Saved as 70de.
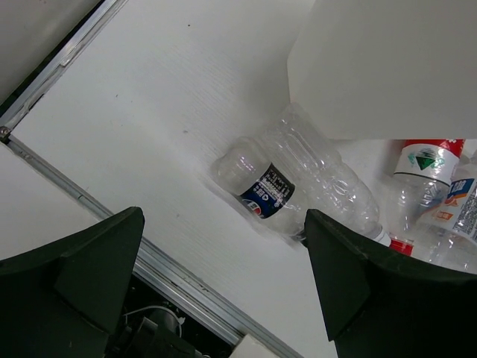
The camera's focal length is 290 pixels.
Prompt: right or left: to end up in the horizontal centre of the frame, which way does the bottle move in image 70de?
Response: Left

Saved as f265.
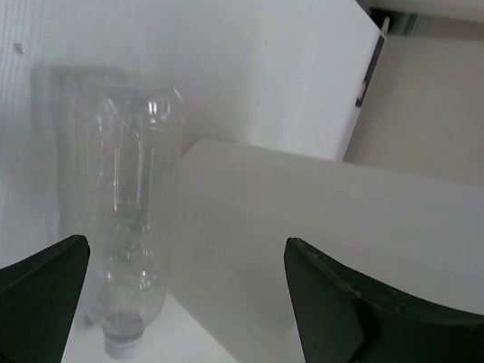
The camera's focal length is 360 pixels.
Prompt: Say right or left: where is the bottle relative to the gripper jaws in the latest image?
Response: Left

